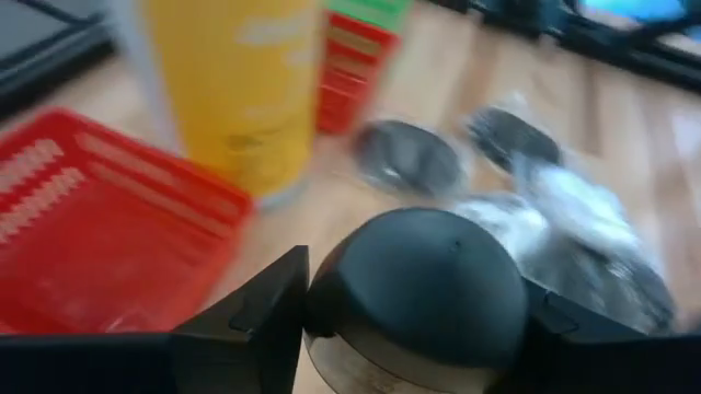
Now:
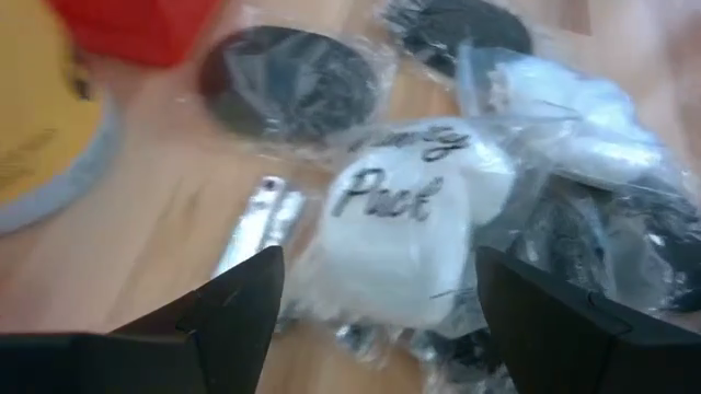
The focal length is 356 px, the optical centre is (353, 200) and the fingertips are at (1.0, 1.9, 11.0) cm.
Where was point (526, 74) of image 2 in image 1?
[556, 177]
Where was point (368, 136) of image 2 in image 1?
[457, 194]
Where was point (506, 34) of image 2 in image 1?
[543, 148]
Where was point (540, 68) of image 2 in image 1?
[565, 175]
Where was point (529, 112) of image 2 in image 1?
[557, 200]
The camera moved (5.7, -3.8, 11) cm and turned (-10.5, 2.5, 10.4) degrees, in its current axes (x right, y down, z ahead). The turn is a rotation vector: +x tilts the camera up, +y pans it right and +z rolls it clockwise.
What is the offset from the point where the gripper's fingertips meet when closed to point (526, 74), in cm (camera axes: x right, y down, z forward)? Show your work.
Same point in image 1: (556, 177)
Lens distortion: small
Without the rotation = (556, 177) rotated by (10.5, -2.5, -10.4) degrees = (530, 76)
Parallax in x = 530 - 526 = 4 px, too small to triangulate
Depth by eye ≈ 18.0 cm
Right of the camera = (x - centre x) · depth / focal length = (526 - 353) · 18.0 / 356 = 8.7 cm
Down from the camera = (y - centre y) · depth / focal length = (74 - 200) · 18.0 / 356 = -6.4 cm
From the fingertips = (right, down, depth) - fingertips = (8.7, -6.4, 18.0) - (1.0, 1.9, 11.0) = (7.7, -8.3, 7.0) cm
Would the fingertips close on that exact spot? no
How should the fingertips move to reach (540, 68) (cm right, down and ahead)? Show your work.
Same point in image 1: (565, 175)
Lens distortion: small
Without the rotation = (565, 175) rotated by (10.5, -2.5, -10.4) degrees = (538, 72)
Parallax in y = 72 - 68 = 4 px, too small to triangulate
Depth by eye ≈ 18.3 cm
Right of the camera = (x - centre x) · depth / focal length = (540 - 353) · 18.3 / 356 = 9.6 cm
Down from the camera = (y - centre y) · depth / focal length = (68 - 200) · 18.3 / 356 = -6.8 cm
From the fingertips = (right, down, depth) - fingertips = (9.6, -6.8, 18.3) - (1.0, 1.9, 11.0) = (8.6, -8.7, 7.3) cm
Would the fingertips close on that exact spot? no
